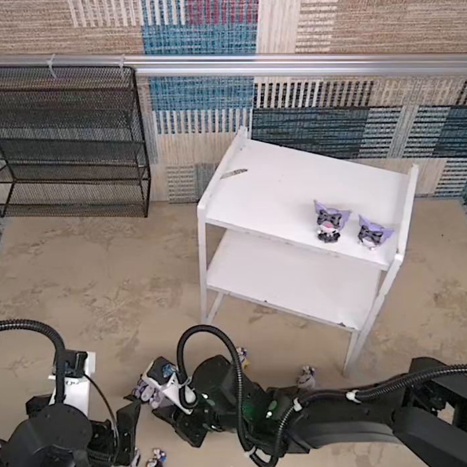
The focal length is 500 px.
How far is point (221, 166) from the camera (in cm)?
78.7
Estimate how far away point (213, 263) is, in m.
0.91
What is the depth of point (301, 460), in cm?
85.6
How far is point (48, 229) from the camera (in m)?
1.20
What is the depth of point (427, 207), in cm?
125.1
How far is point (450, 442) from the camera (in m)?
0.48
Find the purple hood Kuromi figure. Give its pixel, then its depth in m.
(370, 235), 0.680 m
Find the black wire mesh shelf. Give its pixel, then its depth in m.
(48, 150), 1.140 m
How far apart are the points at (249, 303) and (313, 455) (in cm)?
28.1
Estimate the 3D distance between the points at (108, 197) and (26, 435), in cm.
84.1
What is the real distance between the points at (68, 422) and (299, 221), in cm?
42.3
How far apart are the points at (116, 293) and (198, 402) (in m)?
0.38
